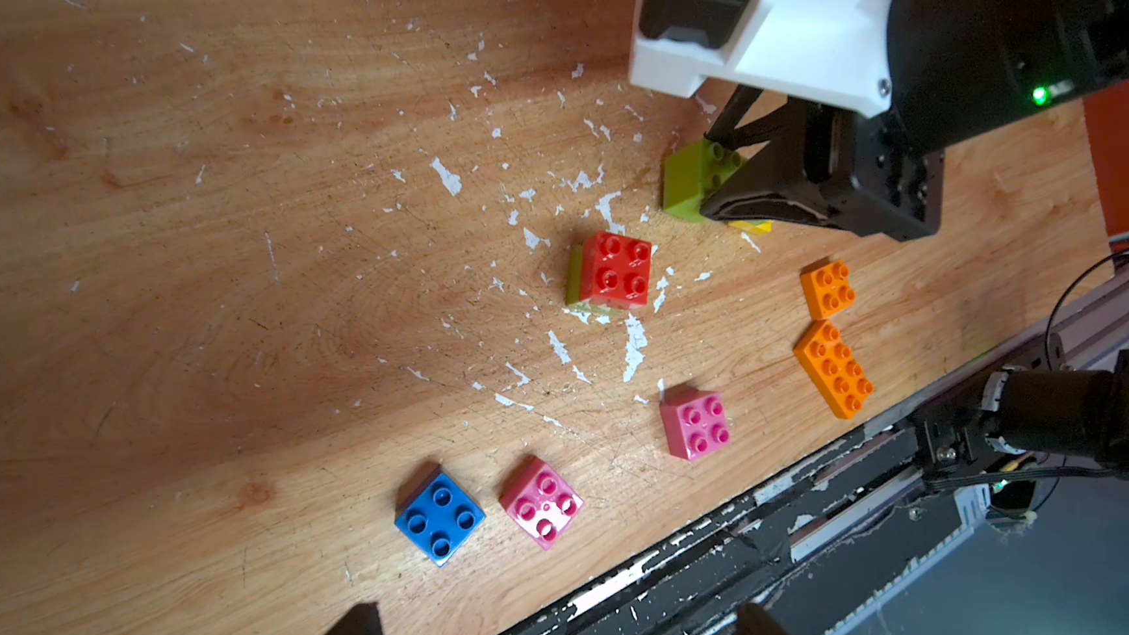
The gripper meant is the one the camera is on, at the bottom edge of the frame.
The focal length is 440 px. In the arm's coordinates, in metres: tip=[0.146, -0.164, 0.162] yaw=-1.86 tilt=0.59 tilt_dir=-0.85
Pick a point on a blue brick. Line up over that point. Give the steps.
Blue brick: pixel (438, 515)
Spot straight below the gripper: (466, 492)
Gap right in the image ≈ -0.013 m
Gap up in the image ≈ -0.010 m
Image right, in the arm's axes = (cos(yaw), sin(yaw)) = (cos(-1.86), sin(-1.86)) = (-0.285, -0.958)
Image up, in the arm's axes = (-sin(yaw), cos(yaw)) = (0.958, -0.285)
Move = gap right · image right + gap up · image up = -0.013 · (-0.285, -0.958) + (-0.010) · (0.958, -0.285) = (-0.006, 0.015) m
Goal = tip + move = (0.146, -0.164) + (-0.006, 0.015) = (0.140, -0.149) m
Length of the move = √((-0.006)² + 0.015²) = 0.016 m
Already lined up (within 0.02 m)? 0.016 < 0.02, so yes
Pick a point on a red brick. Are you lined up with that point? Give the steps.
Red brick: pixel (620, 270)
Spot straight below the gripper: (466, 492)
Gap right in the image ≈ 0.075 m
Gap up in the image ≈ 0.105 m
Image right, in the arm's axes = (cos(yaw), sin(yaw)) = (cos(-1.86), sin(-1.86)) = (-0.285, -0.958)
Image up, in the arm's axes = (-sin(yaw), cos(yaw)) = (0.958, -0.285)
Move = gap right · image right + gap up · image up = 0.075 · (-0.285, -0.958) + 0.105 · (0.958, -0.285) = (0.079, -0.102) m
Goal = tip + move = (0.146, -0.164) + (0.079, -0.102) = (0.225, -0.266) m
Length of the move = √(0.079² + (-0.102)²) = 0.129 m
Lined up (within 0.02 m)? 0.129 ≥ 0.02, so no
